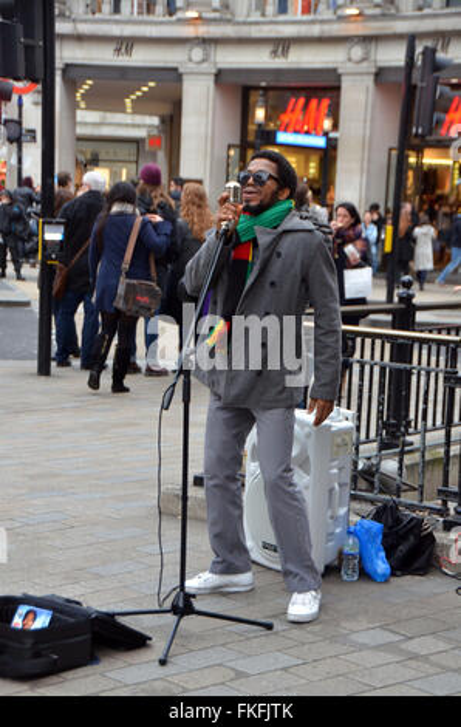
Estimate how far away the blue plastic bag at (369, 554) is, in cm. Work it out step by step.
Opposite edges: (365, 518), (377, 582)
Physical size ≈ 30.5 cm
Size in pixels = √((377 - 365)² + (582 - 518)²) = 65 px
Focal length ≈ 1180 px
Depth = focal length · physical size / size in pixels = 1180 · 30.5 / 65 = 553.7 cm
